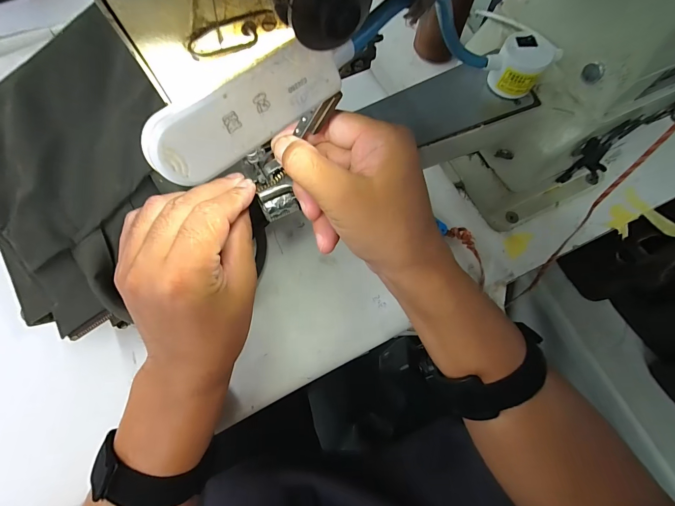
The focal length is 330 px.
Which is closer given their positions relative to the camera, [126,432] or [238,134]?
[238,134]

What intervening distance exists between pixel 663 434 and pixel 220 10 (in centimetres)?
73.9

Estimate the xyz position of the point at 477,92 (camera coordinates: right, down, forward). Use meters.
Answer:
(0.113, -0.130, 0.270)

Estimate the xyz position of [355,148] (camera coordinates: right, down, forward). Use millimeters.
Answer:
(11, -65, 208)

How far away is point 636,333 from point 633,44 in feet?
1.675

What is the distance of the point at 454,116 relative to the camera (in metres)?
0.264

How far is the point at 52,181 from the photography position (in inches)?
10.95

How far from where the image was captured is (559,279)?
1.924ft

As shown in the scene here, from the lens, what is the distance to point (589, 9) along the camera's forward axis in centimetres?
24.2

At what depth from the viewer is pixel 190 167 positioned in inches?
4.43

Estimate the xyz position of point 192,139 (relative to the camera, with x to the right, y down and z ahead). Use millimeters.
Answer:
(-47, -37, 109)

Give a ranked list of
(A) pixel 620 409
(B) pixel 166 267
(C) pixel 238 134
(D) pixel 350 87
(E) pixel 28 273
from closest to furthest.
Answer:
(C) pixel 238 134
(B) pixel 166 267
(E) pixel 28 273
(D) pixel 350 87
(A) pixel 620 409

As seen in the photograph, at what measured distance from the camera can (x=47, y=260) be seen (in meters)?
0.286

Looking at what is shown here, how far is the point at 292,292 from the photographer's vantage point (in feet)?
1.167

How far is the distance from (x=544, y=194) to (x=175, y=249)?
0.409m

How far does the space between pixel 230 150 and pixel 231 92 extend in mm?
19

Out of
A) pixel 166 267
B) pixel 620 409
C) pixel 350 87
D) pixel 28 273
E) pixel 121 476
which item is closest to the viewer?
pixel 166 267

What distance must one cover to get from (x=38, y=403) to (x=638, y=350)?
820 millimetres

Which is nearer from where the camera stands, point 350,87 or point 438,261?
point 438,261

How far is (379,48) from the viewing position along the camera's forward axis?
0.491 m

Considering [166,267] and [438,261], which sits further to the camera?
[438,261]

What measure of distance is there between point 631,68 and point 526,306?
1.550 ft

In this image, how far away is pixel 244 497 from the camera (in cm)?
39.3
